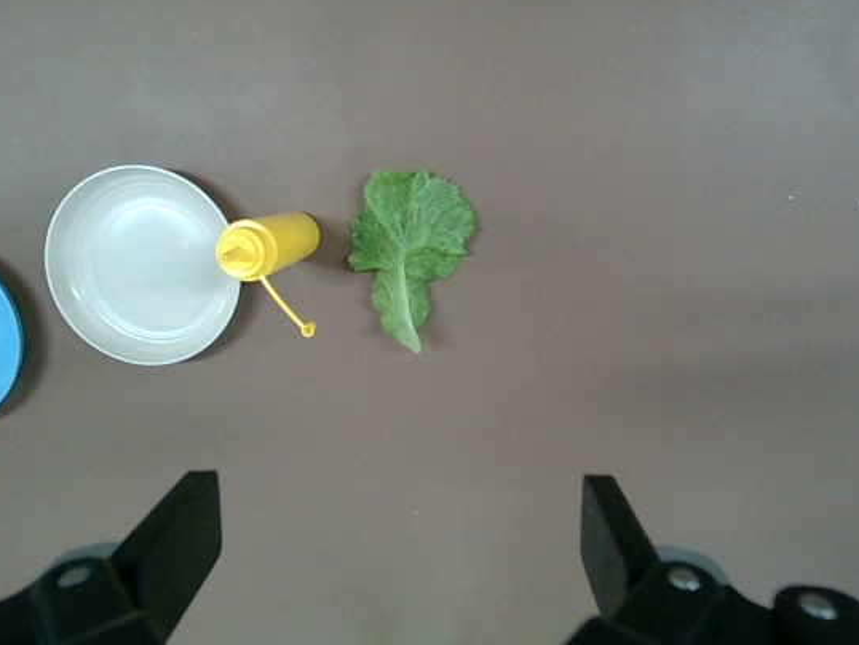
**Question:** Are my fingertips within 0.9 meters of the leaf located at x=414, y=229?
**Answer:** Yes

